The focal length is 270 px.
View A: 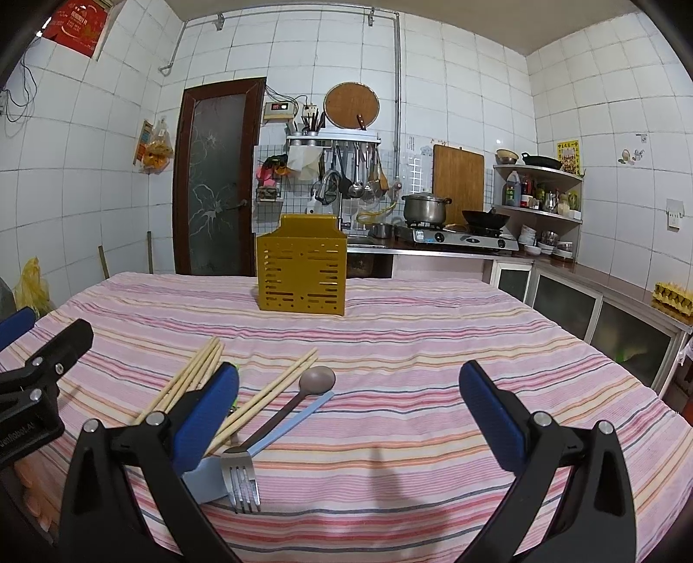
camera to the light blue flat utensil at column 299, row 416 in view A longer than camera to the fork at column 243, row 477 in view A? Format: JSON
{"result": true}
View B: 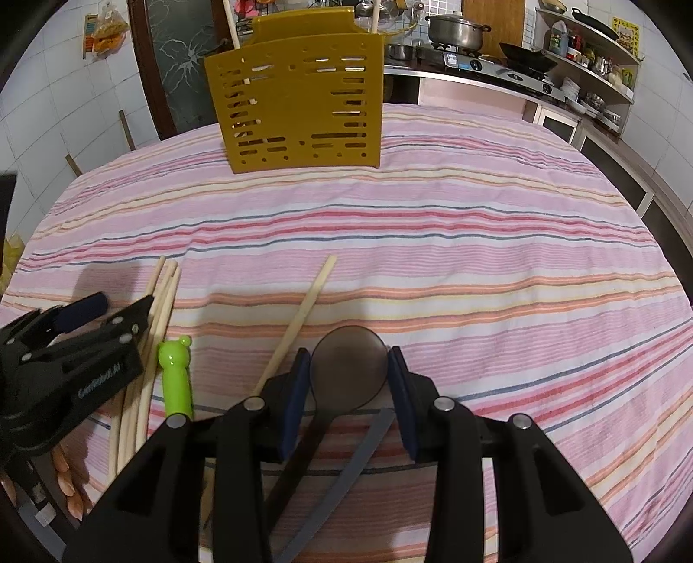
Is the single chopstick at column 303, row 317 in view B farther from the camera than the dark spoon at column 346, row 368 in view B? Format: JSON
{"result": true}
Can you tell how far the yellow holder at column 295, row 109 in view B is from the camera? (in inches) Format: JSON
{"result_in": 7.5}
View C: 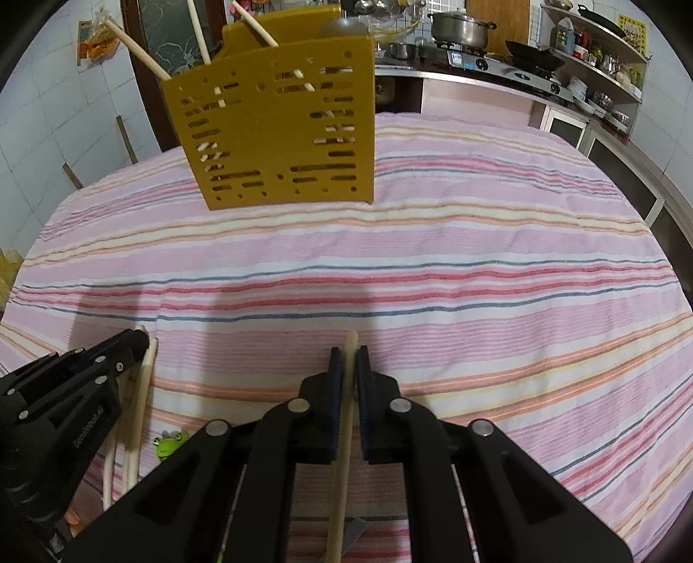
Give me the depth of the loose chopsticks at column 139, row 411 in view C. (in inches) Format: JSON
{"result_in": 4.2}
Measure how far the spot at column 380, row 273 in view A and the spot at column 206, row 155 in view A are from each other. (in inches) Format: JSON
{"result_in": 56.6}
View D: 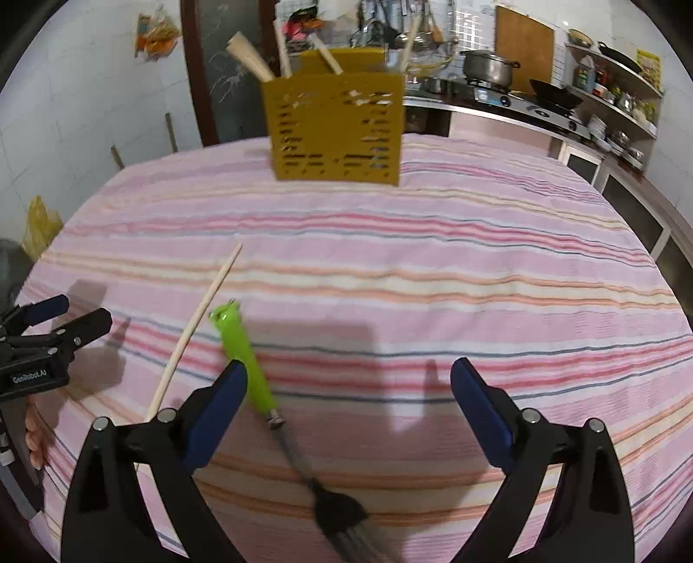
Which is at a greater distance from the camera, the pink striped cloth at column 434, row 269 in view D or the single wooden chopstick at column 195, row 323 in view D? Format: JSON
{"result": "pink striped cloth"}
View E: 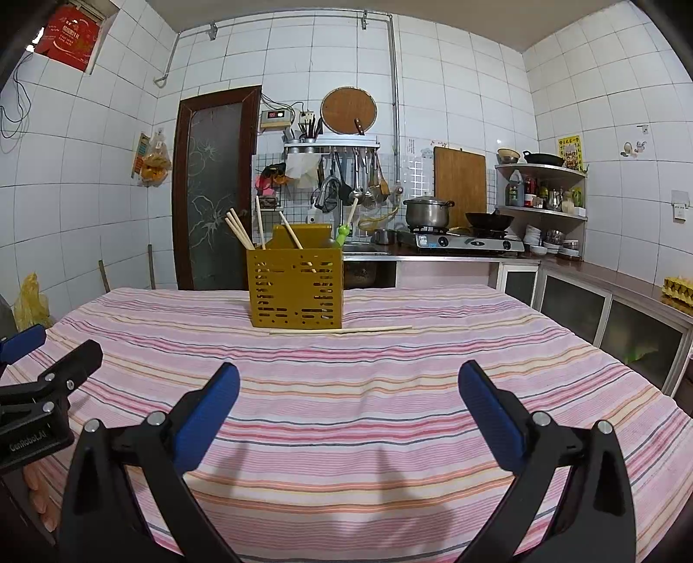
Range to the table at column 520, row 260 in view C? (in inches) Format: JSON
{"result_in": 6.3}
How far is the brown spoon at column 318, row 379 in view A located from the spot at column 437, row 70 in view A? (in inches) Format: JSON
{"result_in": 88.0}
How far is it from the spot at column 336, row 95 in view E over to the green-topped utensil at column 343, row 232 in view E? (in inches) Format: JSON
{"result_in": 60.8}
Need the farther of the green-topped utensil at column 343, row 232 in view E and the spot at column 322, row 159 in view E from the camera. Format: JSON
{"result": "spot at column 322, row 159 in view E"}
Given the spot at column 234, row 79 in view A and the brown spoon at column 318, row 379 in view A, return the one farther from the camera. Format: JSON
{"result": "spot at column 234, row 79 in view A"}
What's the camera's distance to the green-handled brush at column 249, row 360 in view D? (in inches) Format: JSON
{"result_in": 5.5}
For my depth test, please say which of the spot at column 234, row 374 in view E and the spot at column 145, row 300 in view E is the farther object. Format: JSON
{"result": "spot at column 145, row 300 in view E"}
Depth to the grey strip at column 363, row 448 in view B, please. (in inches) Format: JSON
{"result_in": 3.9}
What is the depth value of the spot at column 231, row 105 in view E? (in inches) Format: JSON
{"result_in": 56.2}
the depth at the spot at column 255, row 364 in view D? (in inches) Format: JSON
{"result_in": 5.4}
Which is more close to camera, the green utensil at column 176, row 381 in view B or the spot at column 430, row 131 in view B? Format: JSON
{"result": "green utensil at column 176, row 381 in view B"}
